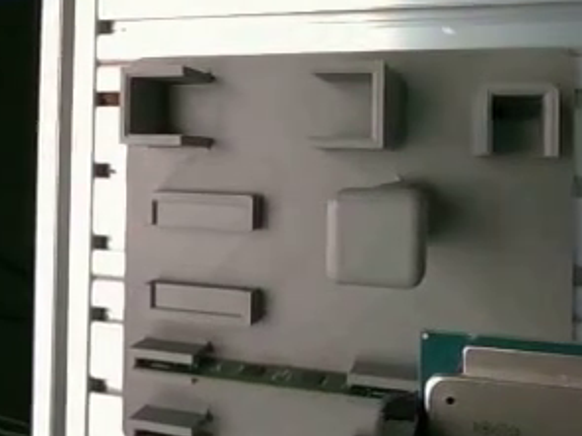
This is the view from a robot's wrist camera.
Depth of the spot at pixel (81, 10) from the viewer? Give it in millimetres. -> Around 360 millimetres
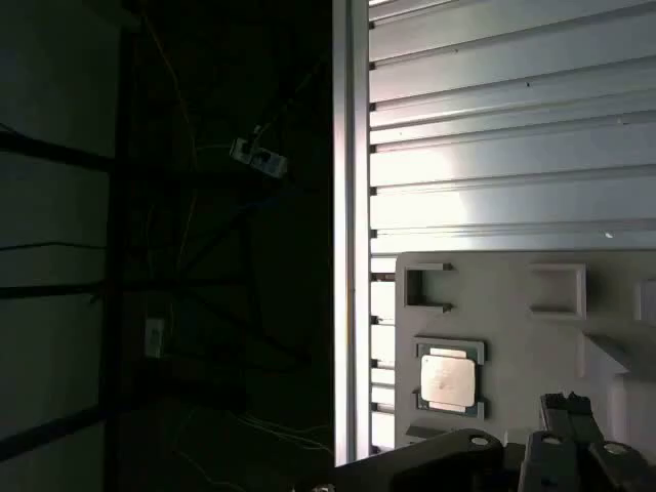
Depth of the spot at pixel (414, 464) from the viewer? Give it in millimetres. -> Around 89 millimetres
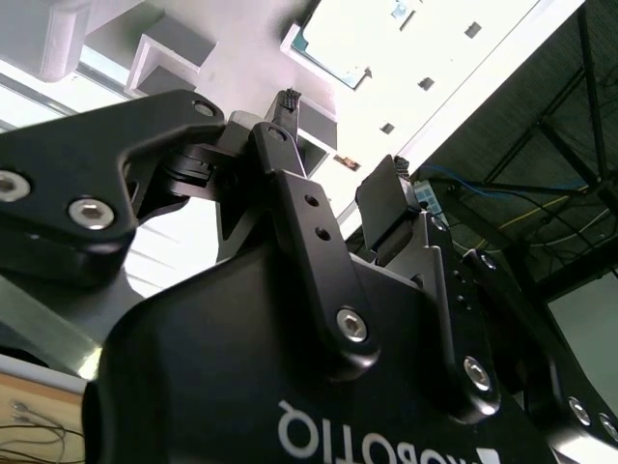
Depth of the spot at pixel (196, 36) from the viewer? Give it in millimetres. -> Around 234 millimetres
